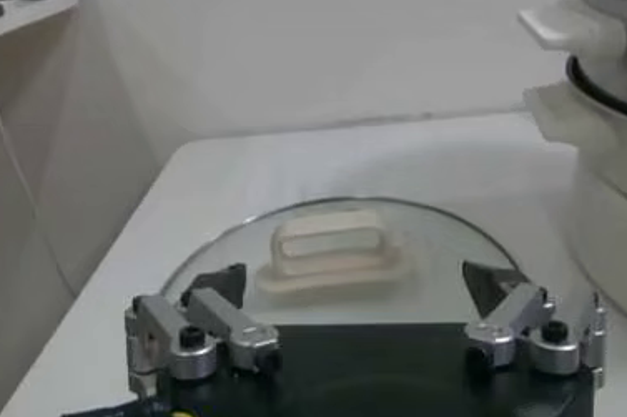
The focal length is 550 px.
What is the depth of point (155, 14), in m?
0.683
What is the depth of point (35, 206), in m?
0.783
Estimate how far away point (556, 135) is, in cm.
34.1
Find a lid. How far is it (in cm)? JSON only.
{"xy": [353, 261], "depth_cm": 39.8}
